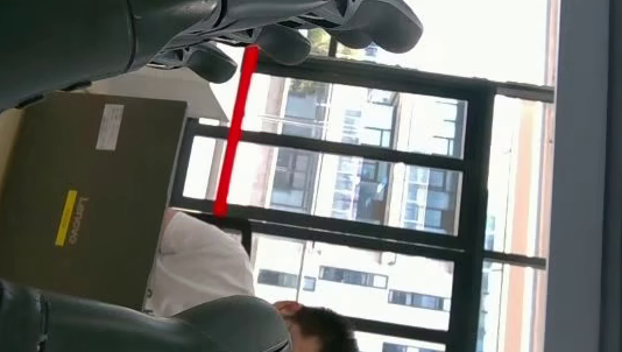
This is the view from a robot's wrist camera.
(1) distance from camera to the point at [339, 282], in m? Format: JSON
Solution: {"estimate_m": 2.87}
(2) Compare the depth of the point at [556, 290] and the point at [514, 69]. Which is farther? Format: JSON
Solution: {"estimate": "point at [514, 69]"}
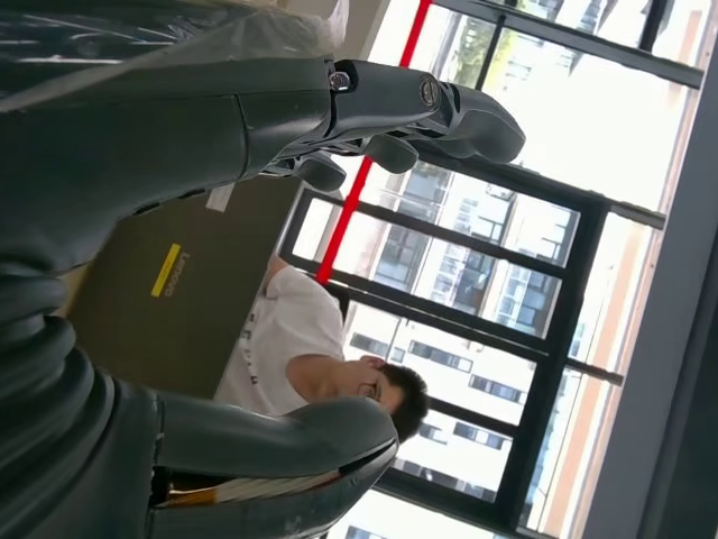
(3) distance from camera to the point at [457, 421], in m? Format: JSON
Solution: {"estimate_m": 2.79}
(4) Compare the depth of the point at [625, 83] and the point at [144, 359]. Which is farther? Format: JSON
Solution: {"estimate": "point at [625, 83]"}
